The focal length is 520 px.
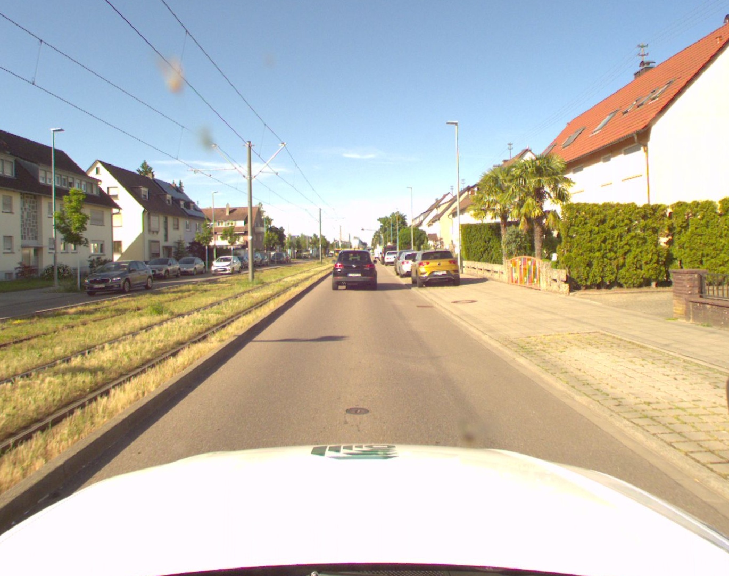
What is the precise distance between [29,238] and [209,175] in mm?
18606

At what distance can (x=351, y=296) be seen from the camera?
58.3 ft

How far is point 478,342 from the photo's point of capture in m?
8.82

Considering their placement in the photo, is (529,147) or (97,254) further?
(529,147)

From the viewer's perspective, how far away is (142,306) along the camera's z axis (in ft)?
48.3

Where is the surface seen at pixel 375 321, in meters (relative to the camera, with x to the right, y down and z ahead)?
(0.23, 0.71, 11.57)

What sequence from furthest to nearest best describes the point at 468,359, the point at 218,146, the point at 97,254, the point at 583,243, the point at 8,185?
the point at 97,254
the point at 8,185
the point at 218,146
the point at 583,243
the point at 468,359

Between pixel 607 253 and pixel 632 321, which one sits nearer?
pixel 632 321

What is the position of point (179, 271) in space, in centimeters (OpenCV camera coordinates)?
(-1364, -121, 3733)

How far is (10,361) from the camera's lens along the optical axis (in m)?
7.37

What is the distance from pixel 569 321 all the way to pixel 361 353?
4.73 meters

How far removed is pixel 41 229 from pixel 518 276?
3384 centimetres

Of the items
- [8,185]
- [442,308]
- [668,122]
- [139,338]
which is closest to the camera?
[139,338]

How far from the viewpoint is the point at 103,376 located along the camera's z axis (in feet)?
21.2

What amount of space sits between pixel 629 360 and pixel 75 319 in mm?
11850

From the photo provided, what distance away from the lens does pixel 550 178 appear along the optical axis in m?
20.6

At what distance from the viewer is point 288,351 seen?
26.3ft

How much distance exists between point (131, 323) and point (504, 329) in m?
7.67

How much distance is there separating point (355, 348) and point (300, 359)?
102 centimetres

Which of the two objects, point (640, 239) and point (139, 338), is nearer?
point (139, 338)

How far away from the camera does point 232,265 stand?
130 ft

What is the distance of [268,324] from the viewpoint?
10918 mm

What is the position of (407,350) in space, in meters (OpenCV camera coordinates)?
(0.66, 0.94, 8.14)
